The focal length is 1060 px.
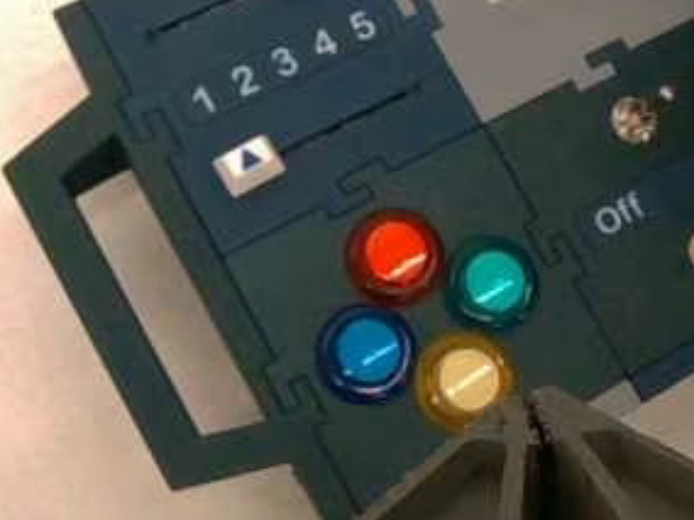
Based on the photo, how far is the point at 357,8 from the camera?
37.0cm

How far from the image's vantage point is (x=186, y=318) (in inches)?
16.89

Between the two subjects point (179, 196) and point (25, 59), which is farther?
point (25, 59)

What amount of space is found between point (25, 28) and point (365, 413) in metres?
0.23

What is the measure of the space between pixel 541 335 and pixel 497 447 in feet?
0.80

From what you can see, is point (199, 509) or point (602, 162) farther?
point (199, 509)

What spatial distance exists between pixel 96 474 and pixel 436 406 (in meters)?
0.15

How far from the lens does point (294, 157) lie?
35.8cm

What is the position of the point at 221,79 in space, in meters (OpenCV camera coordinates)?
(-0.041, -0.061, 0.361)

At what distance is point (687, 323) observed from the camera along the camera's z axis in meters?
0.36

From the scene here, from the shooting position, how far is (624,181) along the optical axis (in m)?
0.36

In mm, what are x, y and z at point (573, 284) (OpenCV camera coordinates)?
(78, 8, 357)

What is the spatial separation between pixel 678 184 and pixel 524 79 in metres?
0.07

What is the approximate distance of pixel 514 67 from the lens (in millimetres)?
370

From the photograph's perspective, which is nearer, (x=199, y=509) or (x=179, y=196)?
(x=179, y=196)

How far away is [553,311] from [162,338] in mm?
159

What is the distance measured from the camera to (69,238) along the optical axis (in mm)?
348

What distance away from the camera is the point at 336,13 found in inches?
14.52

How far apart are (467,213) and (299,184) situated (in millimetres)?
57

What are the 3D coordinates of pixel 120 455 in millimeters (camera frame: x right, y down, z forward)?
(-86, 76, 422)

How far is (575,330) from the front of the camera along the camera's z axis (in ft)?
1.16
